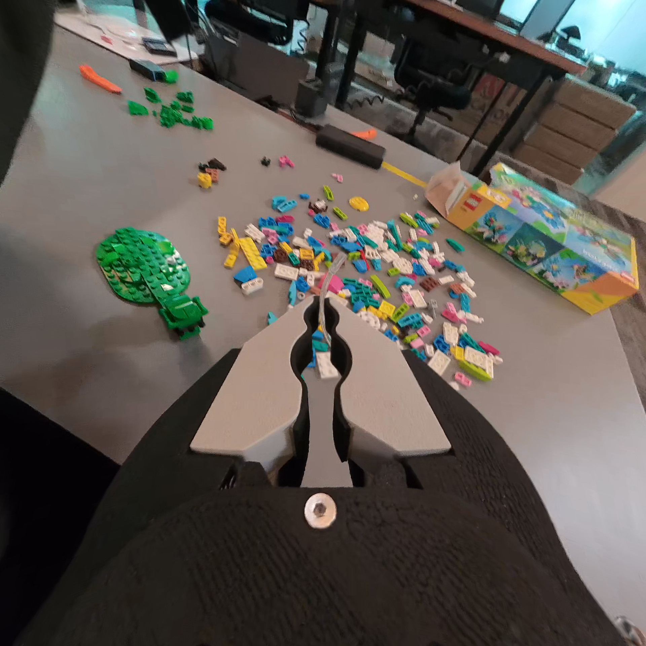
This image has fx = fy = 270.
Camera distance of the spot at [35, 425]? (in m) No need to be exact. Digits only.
0.24
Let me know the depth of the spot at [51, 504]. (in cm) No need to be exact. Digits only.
23
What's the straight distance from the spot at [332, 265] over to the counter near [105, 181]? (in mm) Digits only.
310
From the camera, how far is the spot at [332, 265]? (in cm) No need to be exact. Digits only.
18
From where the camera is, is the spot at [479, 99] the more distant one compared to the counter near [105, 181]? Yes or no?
Yes
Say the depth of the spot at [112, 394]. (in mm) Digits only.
191
